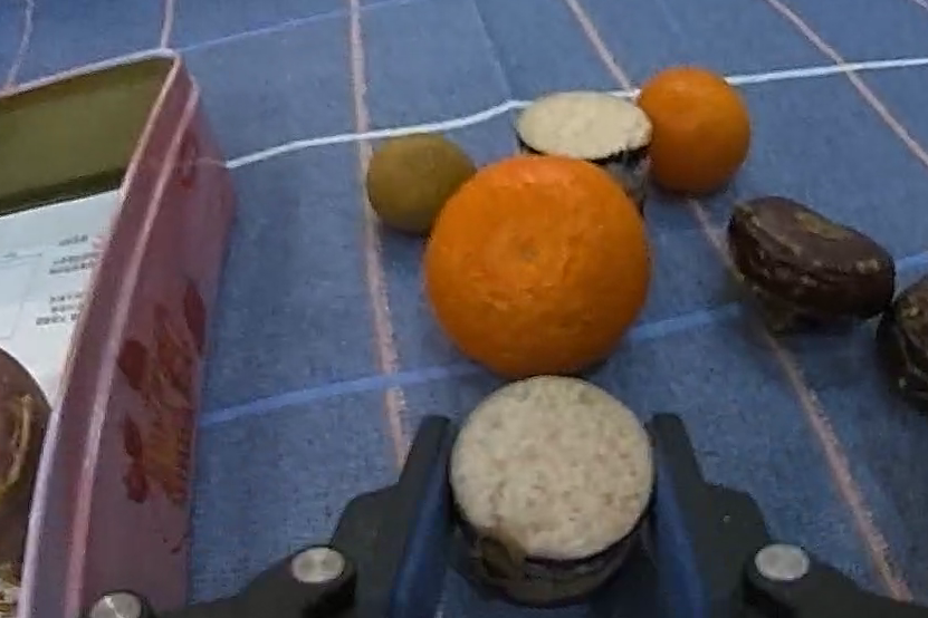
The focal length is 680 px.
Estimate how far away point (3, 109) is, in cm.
15.6
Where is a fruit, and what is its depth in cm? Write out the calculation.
Pixel: (541, 248)
Opposite edges: (424, 266), (649, 266)
Apparent size = 649 − 424 = 225 px
Physical size ≈ 4.5 cm
Depth = focal length × physical size ÷ apparent size = 680 × 4.5 ÷ 225 = 13.6 cm
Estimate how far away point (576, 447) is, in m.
0.107
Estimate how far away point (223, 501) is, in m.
0.127
